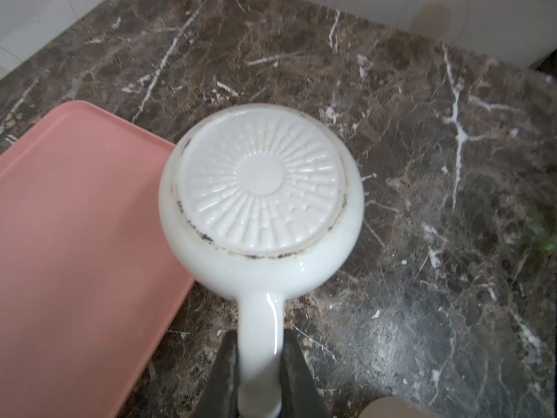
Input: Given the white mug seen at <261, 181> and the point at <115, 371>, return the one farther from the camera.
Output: the point at <115, 371>
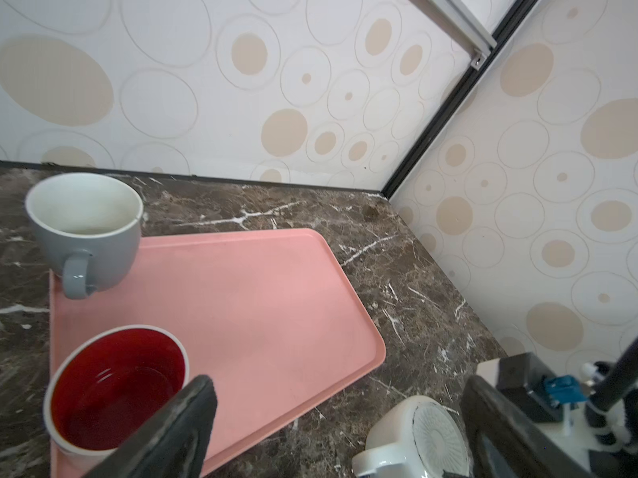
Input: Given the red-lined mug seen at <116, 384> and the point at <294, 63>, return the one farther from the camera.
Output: the point at <294, 63>
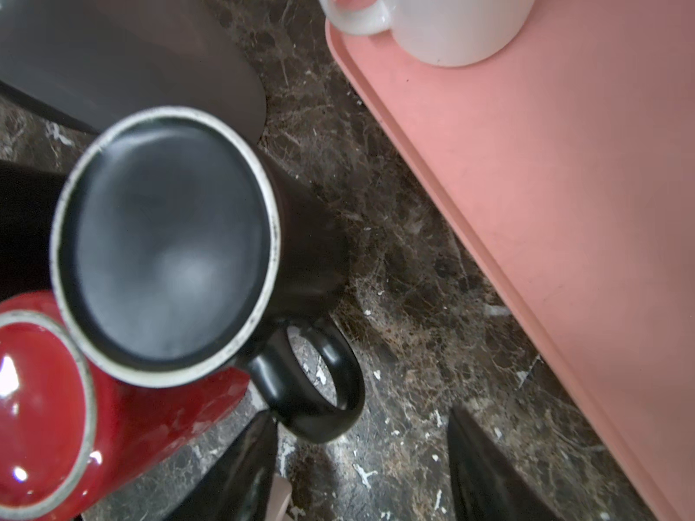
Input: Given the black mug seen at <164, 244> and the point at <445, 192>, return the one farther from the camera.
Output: the point at <445, 192>
